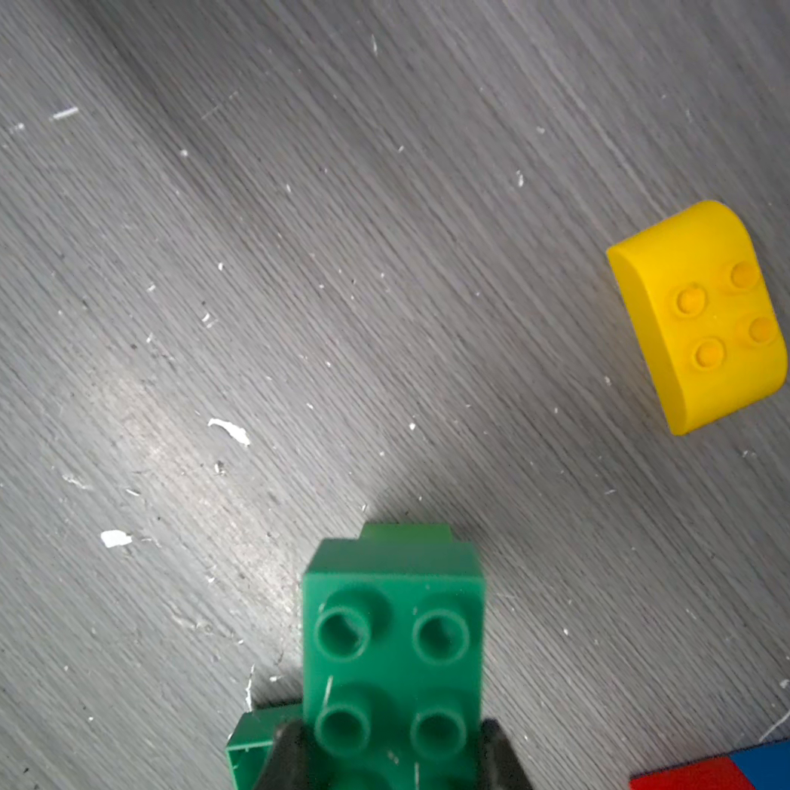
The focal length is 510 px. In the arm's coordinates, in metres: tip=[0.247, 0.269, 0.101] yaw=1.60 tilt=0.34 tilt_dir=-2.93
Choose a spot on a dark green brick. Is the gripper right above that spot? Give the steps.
Dark green brick: at (392, 595)
Where the gripper would land: (403, 745)
Gap right in the image ≈ -0.001 m
Gap up in the image ≈ 0.031 m
Image right, in the arm's axes = (cos(yaw), sin(yaw)) = (cos(1.60), sin(1.60)) = (-0.029, 1.000)
Image up, in the arm's axes = (-sin(yaw), cos(yaw)) = (-1.000, -0.029)
Move = gap right × image right + gap up × image up = -0.001 × (-0.029, 1.000) + 0.031 × (-1.000, -0.029) = (-0.031, -0.002) m
Goal = tip + move = (0.247, 0.269) + (-0.031, -0.002) = (0.216, 0.267) m
Length of the move = √((-0.031)² + (-0.002)²) = 0.031 m
Lined up (within 0.02 m)? 0.031 ≥ 0.02, so no
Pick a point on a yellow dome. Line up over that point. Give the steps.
Yellow dome: at (697, 314)
Where the gripper would land: (403, 745)
Gap right in the image ≈ 0.079 m
Gap up in the image ≈ 0.082 m
Image right, in the arm's axes = (cos(yaw), sin(yaw)) = (cos(1.60), sin(1.60)) = (-0.029, 1.000)
Image up, in the arm's axes = (-sin(yaw), cos(yaw)) = (-1.000, -0.029)
Move = gap right × image right + gap up × image up = 0.079 × (-0.029, 1.000) + 0.082 × (-1.000, -0.029) = (-0.084, 0.077) m
Goal = tip + move = (0.247, 0.269) + (-0.084, 0.077) = (0.163, 0.346) m
Length of the move = √((-0.084)² + 0.077²) = 0.114 m
Already lined up (within 0.02 m)? 0.114 ≥ 0.02, so no
